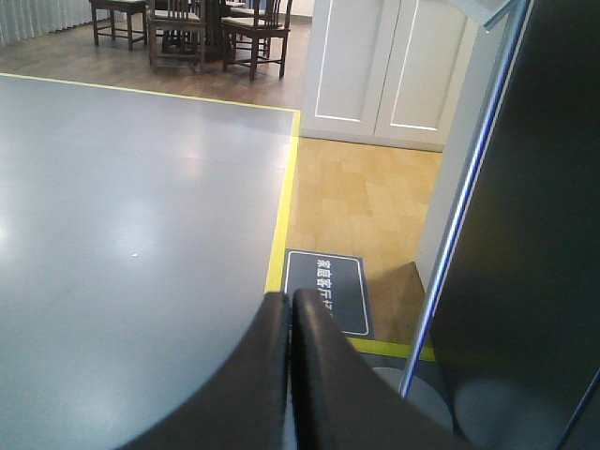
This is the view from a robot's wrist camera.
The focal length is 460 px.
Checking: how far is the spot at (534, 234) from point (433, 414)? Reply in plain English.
I get 0.55 m.
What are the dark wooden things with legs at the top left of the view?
Chairs
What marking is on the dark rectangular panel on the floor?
White Chinese characters
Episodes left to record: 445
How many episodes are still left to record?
445 episodes
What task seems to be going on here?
No clear task is visible
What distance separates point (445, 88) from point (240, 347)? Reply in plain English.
About 3.03 m apart.
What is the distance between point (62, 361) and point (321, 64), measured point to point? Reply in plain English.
Estimated: 2.20 m.
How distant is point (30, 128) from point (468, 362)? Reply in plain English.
It's about 2.64 m.
